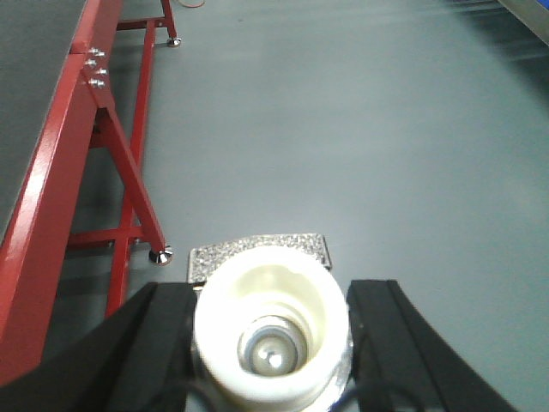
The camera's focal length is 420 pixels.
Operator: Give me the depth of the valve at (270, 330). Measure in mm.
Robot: Roughly 138 mm.
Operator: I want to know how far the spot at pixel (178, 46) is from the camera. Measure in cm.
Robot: Depth: 222.6 cm.
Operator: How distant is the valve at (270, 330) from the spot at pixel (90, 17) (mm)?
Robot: About 881 mm.
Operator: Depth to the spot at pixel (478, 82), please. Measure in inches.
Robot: That's 77.6 in.
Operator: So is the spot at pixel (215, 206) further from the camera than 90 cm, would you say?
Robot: yes
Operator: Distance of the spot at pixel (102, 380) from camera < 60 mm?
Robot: no
